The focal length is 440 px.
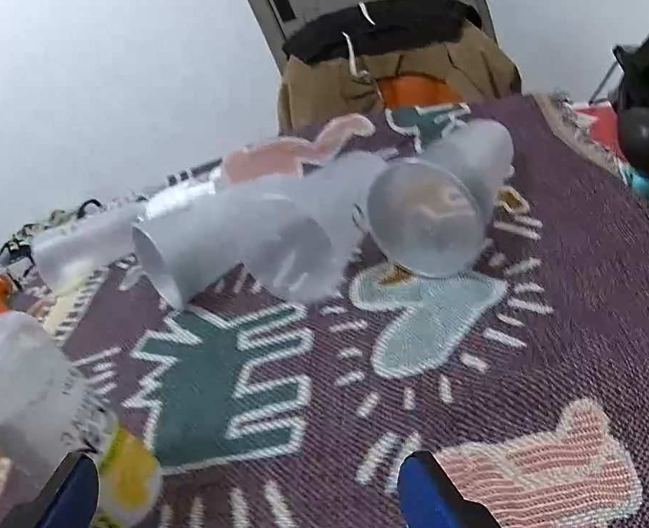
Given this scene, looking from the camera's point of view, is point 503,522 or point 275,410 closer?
point 503,522

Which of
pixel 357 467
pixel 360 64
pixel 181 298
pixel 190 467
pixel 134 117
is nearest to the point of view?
pixel 357 467

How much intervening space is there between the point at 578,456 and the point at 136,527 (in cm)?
24.3

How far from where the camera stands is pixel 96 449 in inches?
7.31

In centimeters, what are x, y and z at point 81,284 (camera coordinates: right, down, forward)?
(-30.7, 1.8, 50.6)

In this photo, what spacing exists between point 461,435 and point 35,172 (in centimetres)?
228.0

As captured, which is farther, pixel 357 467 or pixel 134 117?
pixel 134 117

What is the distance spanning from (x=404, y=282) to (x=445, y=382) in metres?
0.10

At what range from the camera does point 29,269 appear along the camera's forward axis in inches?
77.44

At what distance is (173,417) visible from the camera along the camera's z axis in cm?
27.2

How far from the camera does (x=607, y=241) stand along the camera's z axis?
0.941ft

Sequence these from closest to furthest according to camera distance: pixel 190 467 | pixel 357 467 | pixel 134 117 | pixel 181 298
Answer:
pixel 357 467, pixel 190 467, pixel 181 298, pixel 134 117

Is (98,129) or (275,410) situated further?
(98,129)

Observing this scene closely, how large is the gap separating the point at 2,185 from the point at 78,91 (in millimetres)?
718

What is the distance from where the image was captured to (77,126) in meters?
1.75

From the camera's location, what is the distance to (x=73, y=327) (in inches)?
16.58

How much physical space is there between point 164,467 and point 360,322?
16.0 cm

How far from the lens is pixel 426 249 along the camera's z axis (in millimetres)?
312

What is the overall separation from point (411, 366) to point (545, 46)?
1.38m

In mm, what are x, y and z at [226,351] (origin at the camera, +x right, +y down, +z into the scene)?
(-71, 64, 314)

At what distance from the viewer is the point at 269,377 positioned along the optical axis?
281 mm

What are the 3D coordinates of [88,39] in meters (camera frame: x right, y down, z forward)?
(-0.934, -1.013, 1.530)

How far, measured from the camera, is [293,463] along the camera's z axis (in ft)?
0.71
